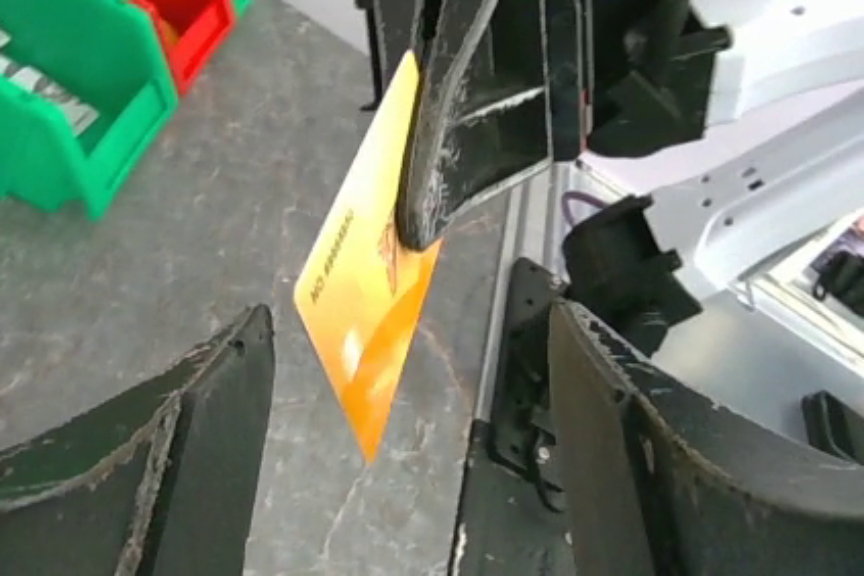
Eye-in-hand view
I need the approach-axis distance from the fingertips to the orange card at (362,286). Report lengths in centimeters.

2.0

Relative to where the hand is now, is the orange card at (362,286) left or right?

left

